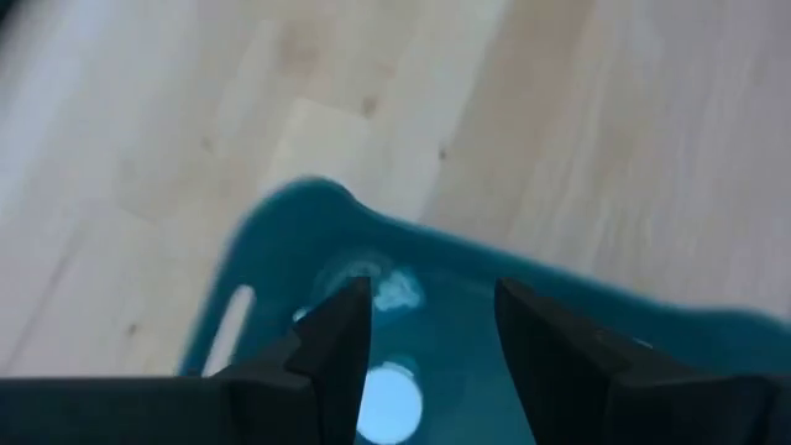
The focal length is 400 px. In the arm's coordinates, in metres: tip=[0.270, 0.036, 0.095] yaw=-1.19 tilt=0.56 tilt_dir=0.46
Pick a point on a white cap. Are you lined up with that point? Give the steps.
White cap: at (391, 408)
Going straight down, the gripper lands at: (429, 303)
Gap right in the picture ≈ -0.015 m
Gap up in the picture ≈ -0.038 m
Picture right, in the arm's axes = (cos(yaw), sin(yaw)) = (cos(-1.19), sin(-1.19)) = (0.372, -0.928)
Picture up, in the arm's axes = (-sin(yaw), cos(yaw)) = (0.928, 0.372)
Move = gap right * picture right + gap up * picture up = -0.015 * (0.372, -0.928) + (-0.038) * (0.928, 0.372) = (-0.041, 0.000) m
New position = tip + move = (0.270, 0.036) + (-0.041, 0.000) = (0.229, 0.036) m
Distance to move = sqrt((-0.041)^2 + 0.000^2) = 0.041 m
Lined up (within 0.02 m)? 0.041 >= 0.02, so no
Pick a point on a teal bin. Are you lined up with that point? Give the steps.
Teal bin: at (312, 241)
Going straight down, the gripper lands at: (429, 303)
Gap right in the picture ≈ -0.052 m
Gap up in the picture ≈ 0.026 m
Picture right, in the arm's axes = (cos(yaw), sin(yaw)) = (cos(-1.19), sin(-1.19)) = (0.372, -0.928)
Picture up, in the arm's axes = (-sin(yaw), cos(yaw)) = (0.928, 0.372)
Move = gap right * picture right + gap up * picture up = -0.052 * (0.372, -0.928) + 0.026 * (0.928, 0.372) = (0.005, 0.058) m
New position = tip + move = (0.270, 0.036) + (0.005, 0.058) = (0.275, 0.094) m
Distance to move = sqrt(0.005^2 + 0.058^2) = 0.058 m
Lined up (within 0.02 m)? 0.058 >= 0.02, so no
